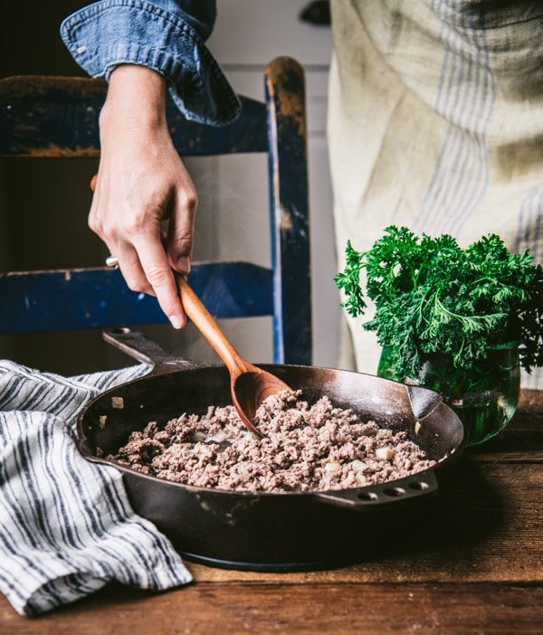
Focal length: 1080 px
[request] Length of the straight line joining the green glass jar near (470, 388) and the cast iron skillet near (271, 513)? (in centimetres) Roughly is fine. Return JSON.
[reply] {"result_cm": 25}
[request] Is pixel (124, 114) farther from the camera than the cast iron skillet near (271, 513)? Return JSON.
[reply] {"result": true}
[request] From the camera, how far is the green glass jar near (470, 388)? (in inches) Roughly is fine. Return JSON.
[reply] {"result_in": 33}
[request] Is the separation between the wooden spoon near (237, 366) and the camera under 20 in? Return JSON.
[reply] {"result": false}
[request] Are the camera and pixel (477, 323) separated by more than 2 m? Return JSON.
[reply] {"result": false}
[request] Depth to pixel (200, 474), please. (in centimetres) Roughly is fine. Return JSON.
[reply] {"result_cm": 76}
